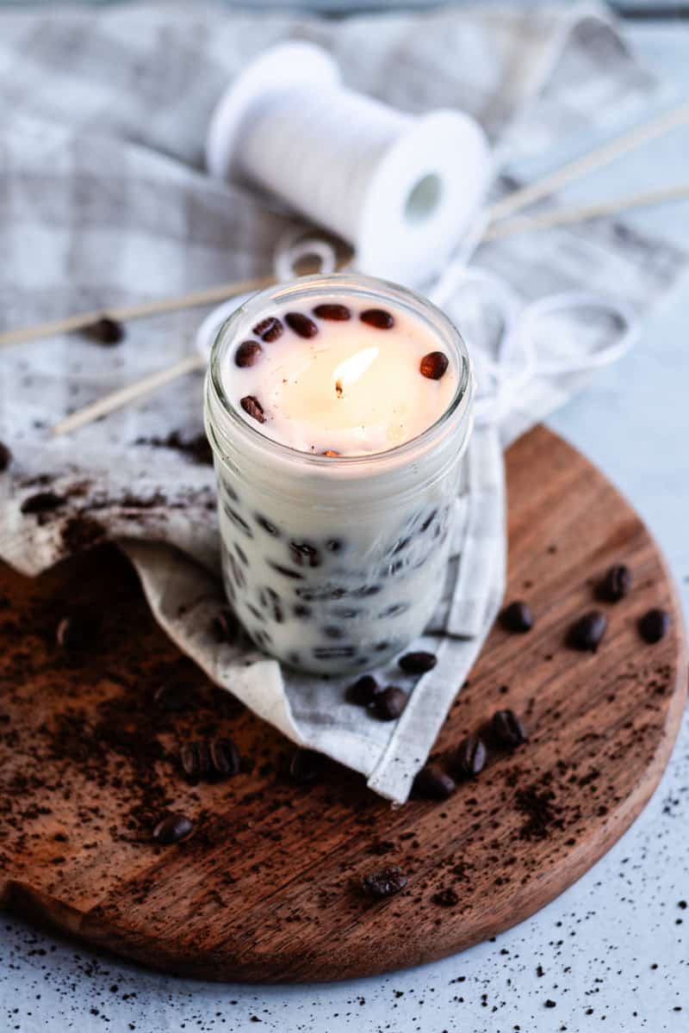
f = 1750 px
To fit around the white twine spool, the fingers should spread 0.05 m.
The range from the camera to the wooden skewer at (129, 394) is 0.57 m.
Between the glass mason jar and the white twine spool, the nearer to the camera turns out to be the glass mason jar.
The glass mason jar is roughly 0.06 m across.
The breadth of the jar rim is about 0.07 m.
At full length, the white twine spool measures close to 0.10 m.
